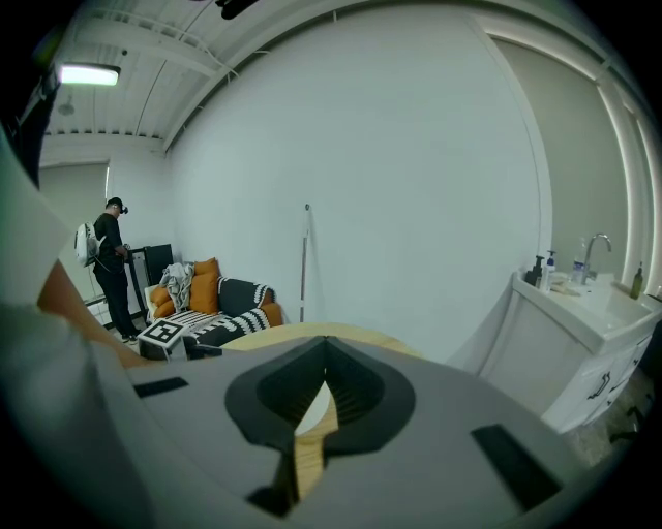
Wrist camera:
How far is pixel (334, 330) located from pixel (381, 310) (cm)? Answer: 37.1 cm
What's the depth to pixel (320, 155) (cm)? Answer: 68.2 cm
Could you tell me how far apart pixel (354, 155) and pixel (411, 268) really are (cm)? Answer: 56.4 cm
What distance is pixel (370, 143) from the camera at (cm)? Answer: 57.9 cm
What's the distance to pixel (381, 310) from the camera position (cm)? Answer: 72.8 cm
How far apart are pixel (216, 179) and pixel (370, 143) in real space, point to point (cm)? Answer: 123.1 cm
What's the camera depth reading for pixel (334, 330) (cm)? Answer: 44.2 cm
